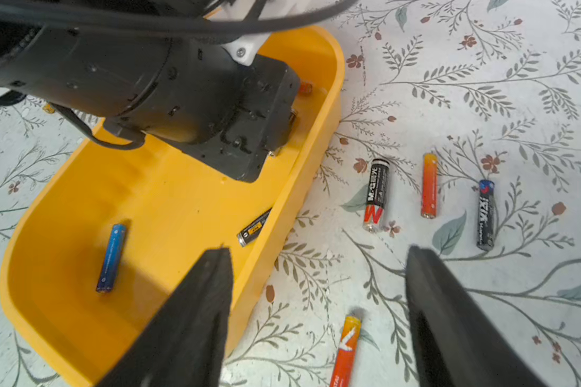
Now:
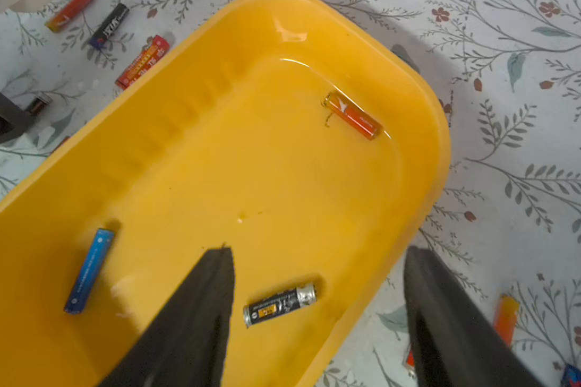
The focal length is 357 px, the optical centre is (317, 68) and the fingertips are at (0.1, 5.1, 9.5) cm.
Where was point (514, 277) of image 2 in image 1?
[432, 144]
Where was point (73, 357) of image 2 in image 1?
[112, 319]
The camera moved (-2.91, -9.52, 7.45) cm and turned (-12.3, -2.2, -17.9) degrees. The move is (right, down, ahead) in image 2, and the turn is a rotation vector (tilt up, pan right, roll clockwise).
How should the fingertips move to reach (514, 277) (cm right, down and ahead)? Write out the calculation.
In image 1: (432, 144)
Lens distortion: small
Without the rotation = (432, 144) rotated by (12.3, 2.2, 17.9) degrees = (426, 101)
Shift in y = 101 - 277 = -176 px
Pixels from centre = 101 - 68 = 33 px
Depth = (focal length * move down - pixels from centre * move ahead) / shift = (357 * (-9.52) - 33 * 7.45) / (-176) = (-3398.64 - 245.85) / (-176) = -3644.49 / (-176) = 20.7 cm
Right of the camera: about 11.5 cm
Down from the camera: about 11.3 cm
From the fingertips = (right, down, depth) - fingertips = (11.5, 11.3, 20.7) - (0.1, 5.1, 9.5) = (11.4, 6.2, 11.2) cm
Between the fingers? no
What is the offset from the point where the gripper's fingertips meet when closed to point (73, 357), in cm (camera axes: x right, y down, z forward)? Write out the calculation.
In image 1: (112, 319)
Lens distortion: small
Without the rotation = (112, 319) rotated by (12.3, 2.2, 17.9) degrees = (100, 154)
Shift in y = 154 - 357 = -203 px
Pixels from centre = 154 - 68 = 86 px
Depth = (focal length * move down - pixels from centre * move ahead) / shift = (357 * (-9.52) - 86 * 7.45) / (-203) = (-3398.64 - 640.7) / (-203) = -4039.34 / (-203) = 19.9 cm
Right of the camera: about -13.6 cm
Down from the camera: about 15.1 cm
From the fingertips = (right, down, depth) - fingertips = (-13.6, 15.1, 19.9) - (0.1, 5.1, 9.5) = (-13.7, 10.0, 10.4) cm
Between the fingers? no
